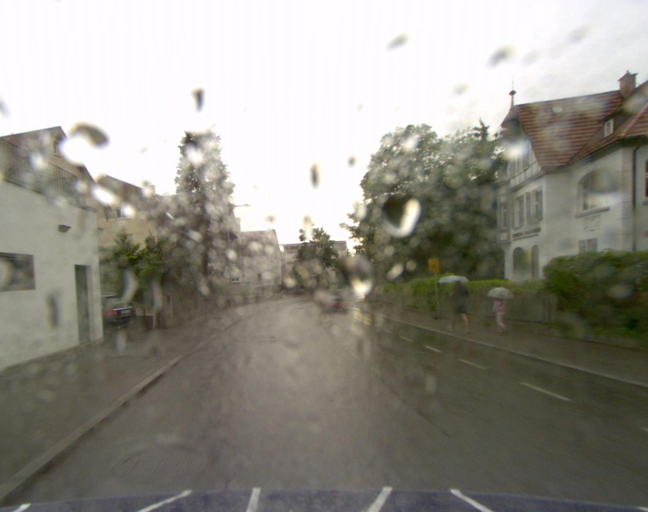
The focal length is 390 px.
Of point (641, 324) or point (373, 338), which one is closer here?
point (641, 324)

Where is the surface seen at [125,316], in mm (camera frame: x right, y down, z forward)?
(-6572, 1944, 11638)

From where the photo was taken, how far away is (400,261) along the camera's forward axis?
38.3m

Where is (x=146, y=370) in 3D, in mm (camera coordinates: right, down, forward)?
(-3563, 2268, 7026)

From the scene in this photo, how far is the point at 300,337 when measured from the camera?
516 inches

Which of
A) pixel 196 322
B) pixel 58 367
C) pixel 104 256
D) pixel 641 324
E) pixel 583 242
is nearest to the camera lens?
pixel 58 367

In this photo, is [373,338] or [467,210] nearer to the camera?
[373,338]

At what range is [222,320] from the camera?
19.1 metres

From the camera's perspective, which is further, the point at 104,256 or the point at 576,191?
the point at 576,191

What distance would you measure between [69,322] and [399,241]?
29.3 meters

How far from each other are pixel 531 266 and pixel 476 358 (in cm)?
1417

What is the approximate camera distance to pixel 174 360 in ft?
26.4

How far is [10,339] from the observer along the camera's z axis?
6274mm

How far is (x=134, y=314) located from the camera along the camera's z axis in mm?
12089

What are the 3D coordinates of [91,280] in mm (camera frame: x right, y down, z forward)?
(-6436, 641, 9672)

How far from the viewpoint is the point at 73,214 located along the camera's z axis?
29.4ft

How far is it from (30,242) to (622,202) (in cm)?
2350

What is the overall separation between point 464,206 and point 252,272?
48.1 meters

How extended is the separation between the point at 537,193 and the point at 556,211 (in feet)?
7.91

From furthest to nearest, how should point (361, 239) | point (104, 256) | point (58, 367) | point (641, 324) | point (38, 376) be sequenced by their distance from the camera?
point (361, 239) → point (104, 256) → point (641, 324) → point (58, 367) → point (38, 376)

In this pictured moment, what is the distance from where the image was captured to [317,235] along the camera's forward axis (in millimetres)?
79788

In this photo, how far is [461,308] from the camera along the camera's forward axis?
12796 millimetres

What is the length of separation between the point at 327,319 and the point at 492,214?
22.7 meters
